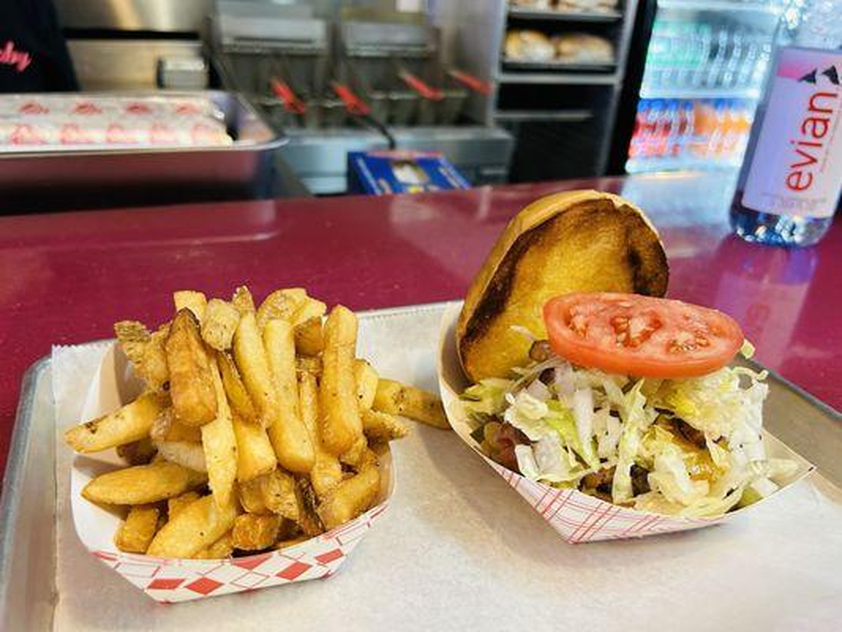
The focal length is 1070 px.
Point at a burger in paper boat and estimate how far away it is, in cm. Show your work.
Location: (607, 381)
Endpoints: (493, 248), (730, 517)
Apparent size = √((730 - 493)² + (517 - 248)²) = 359 px
Actual size ≈ 15.2 cm
Distance from the camera = focal length × actual size / apparent size = 1070 × 15.2 / 359 = 45.3 cm
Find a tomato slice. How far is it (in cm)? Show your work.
Location: (640, 335)
Endpoints: (544, 321), (741, 345)
Apparent size = √((741 - 544)² + (345 - 321)²) = 198 px
Actual size ≈ 8.3 cm
Distance from the camera = focal length × actual size / apparent size = 1070 × 8.3 / 198 = 44.9 cm
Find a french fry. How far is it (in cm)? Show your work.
Location: (288, 400)
Endpoints: (275, 319), (296, 471)
Apparent size = √((296 - 275)² + (471 - 319)²) = 153 px
Actual size ≈ 5.7 cm
Distance from the camera = focal length × actual size / apparent size = 1070 × 5.7 / 153 = 39.9 cm
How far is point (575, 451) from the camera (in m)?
0.443
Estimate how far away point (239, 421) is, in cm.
39.8
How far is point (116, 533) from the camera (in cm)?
39.9
